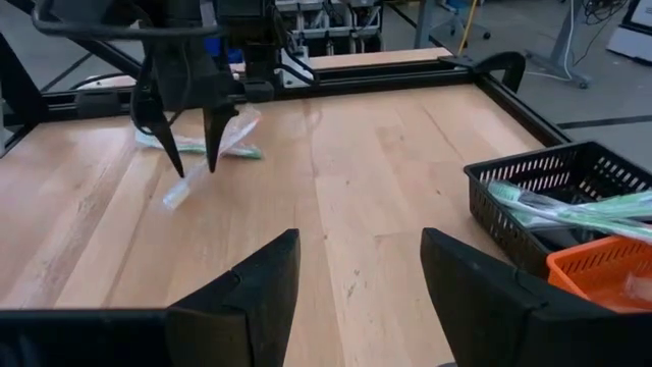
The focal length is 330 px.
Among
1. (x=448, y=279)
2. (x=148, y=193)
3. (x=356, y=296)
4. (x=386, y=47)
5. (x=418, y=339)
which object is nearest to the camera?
(x=448, y=279)

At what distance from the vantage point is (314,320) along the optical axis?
256 millimetres

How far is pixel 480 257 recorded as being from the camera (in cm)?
8.1

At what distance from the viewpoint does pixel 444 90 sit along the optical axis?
21.81 inches

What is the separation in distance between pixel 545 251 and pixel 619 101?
9.180 feet

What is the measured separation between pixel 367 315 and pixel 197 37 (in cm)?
26.0

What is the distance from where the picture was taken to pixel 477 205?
0.312 metres

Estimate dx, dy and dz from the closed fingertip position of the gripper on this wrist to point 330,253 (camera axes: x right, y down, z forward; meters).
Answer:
(-0.008, 0.044, 0.196)

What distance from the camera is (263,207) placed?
1.164ft

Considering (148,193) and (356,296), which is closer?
(356,296)

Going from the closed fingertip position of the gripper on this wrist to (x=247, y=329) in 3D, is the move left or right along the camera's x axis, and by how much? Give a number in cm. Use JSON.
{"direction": "left", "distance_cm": 2.5}

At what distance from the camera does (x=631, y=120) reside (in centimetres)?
205.0

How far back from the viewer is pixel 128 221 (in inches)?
13.55

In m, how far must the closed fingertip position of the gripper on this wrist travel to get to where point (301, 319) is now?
0.175

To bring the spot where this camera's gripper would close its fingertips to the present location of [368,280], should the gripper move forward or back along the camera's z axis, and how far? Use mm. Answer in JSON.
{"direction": "forward", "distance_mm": 173}

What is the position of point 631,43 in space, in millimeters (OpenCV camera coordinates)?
(2522, -1180, 2716)

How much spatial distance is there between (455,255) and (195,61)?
265 millimetres

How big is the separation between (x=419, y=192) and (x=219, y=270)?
22.1 cm

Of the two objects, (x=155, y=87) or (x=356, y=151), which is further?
(x=356, y=151)

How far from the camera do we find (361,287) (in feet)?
0.908

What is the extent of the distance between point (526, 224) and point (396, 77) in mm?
344

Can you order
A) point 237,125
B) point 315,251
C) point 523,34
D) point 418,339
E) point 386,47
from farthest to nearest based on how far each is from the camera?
point 523,34 > point 386,47 > point 237,125 > point 315,251 > point 418,339

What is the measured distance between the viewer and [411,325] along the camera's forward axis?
9.86 inches

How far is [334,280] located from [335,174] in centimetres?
14.6

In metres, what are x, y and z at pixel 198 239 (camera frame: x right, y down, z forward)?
(-0.128, 0.053, 0.324)

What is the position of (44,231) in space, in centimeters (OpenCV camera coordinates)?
(-29.3, 4.8, 33.7)
